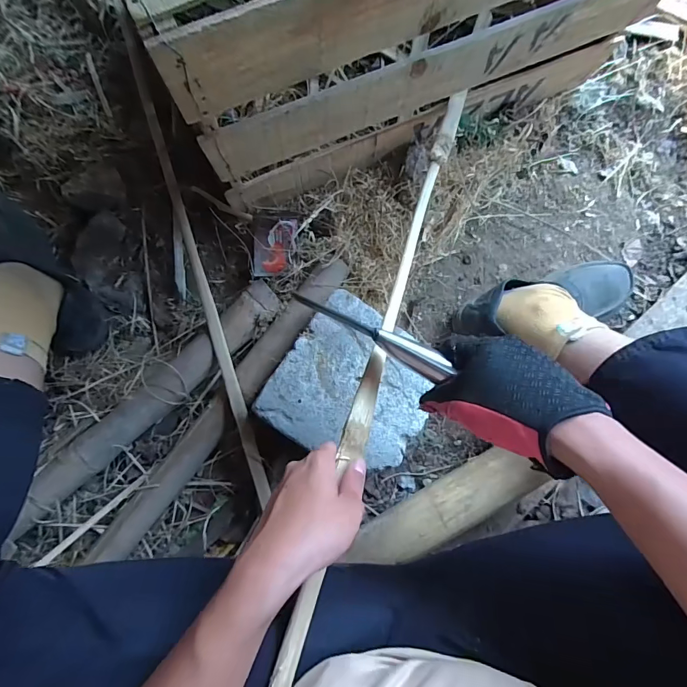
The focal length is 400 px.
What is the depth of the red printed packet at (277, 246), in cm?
58.7
